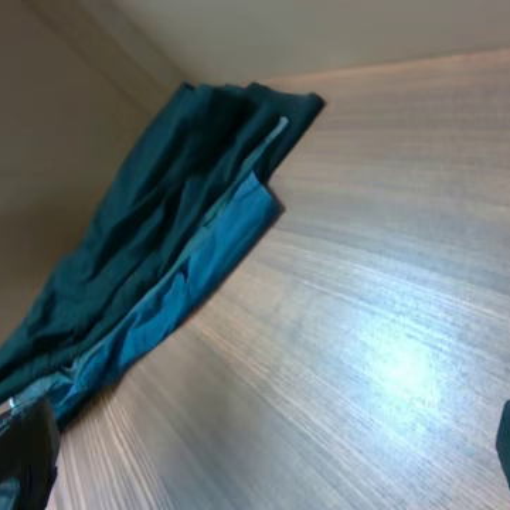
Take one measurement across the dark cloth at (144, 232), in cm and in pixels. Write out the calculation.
Actual size ≈ 51.9 cm
Opposite edges: (19, 391), (260, 86)
Size in pixels = √((260 − 19)² + (391 − 86)²) = 389 px
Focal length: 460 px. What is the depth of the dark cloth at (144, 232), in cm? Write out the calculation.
Distance from the camera = focal length × actual size ÷ size in pixels = 460 × 51.9 ÷ 389 = 61.4 cm
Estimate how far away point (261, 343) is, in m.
0.42
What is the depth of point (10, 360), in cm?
56.7
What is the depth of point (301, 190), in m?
0.51
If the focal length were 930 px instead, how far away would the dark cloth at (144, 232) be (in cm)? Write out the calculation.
Distance from the camera = focal length × actual size ÷ size in pixels = 930 × 51.9 ÷ 389 = 124.1 cm
